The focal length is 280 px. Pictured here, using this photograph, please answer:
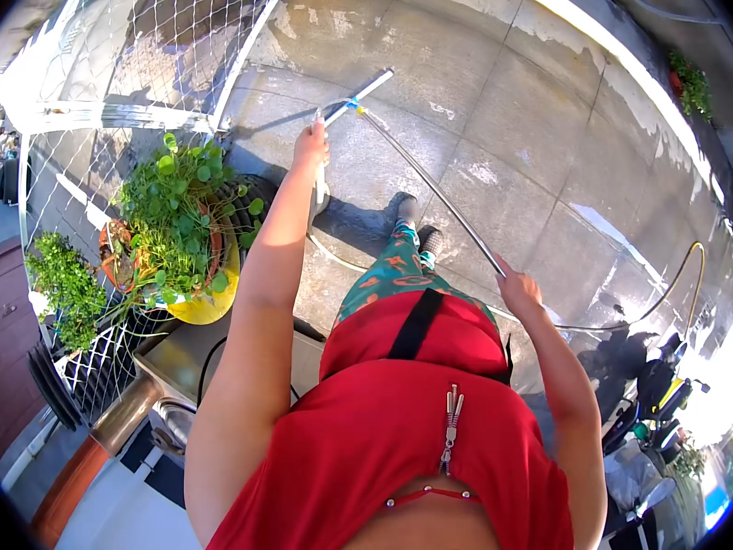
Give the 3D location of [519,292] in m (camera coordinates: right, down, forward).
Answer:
(0.285, 0.036, 0.472)

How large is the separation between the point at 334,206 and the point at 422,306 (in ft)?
3.266

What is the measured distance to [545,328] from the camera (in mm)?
406

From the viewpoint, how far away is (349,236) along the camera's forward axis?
1.339 m

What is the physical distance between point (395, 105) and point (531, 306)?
1.075 metres

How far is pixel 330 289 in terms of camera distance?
1.418 metres

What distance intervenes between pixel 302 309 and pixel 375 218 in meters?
0.638

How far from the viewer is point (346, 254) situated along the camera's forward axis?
1.371 metres

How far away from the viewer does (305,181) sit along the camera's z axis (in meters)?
0.418

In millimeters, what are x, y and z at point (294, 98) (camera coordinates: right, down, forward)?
(-353, -851, 1142)

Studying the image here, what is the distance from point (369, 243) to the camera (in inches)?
53.99

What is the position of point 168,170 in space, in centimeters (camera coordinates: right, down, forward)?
(-54.5, -27.8, 58.9)

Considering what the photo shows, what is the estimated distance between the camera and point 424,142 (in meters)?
1.157

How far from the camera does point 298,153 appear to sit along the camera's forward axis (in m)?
0.437

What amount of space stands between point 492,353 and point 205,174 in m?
0.806

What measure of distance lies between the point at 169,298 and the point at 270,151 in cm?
89.8

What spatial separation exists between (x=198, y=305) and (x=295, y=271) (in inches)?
30.12

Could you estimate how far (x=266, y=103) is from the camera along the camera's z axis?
1.164 m
